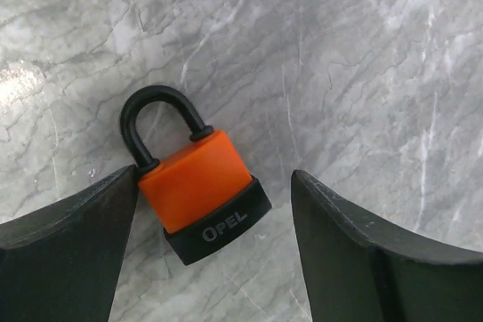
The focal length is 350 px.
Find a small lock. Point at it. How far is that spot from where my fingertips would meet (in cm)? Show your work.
Where the fingertips would meet: pixel (213, 175), depth ~ 14.9 cm
Small lock: pixel (202, 191), depth ~ 14.1 cm
Forward = object depth - fingertip depth = 14.1 - 14.9 = -0.8 cm
Right of the fingertips ~ -0.4 cm
Down from the fingertips ~ 0.6 cm
Straight-line distance = sqrt(forward**2 + right**2 + down**2) = sqrt((-0.8)**2 + (-0.4)**2 + 0.6**2) = 1.1 cm
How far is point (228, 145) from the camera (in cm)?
14.5
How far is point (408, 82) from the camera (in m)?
0.188
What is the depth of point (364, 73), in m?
0.179
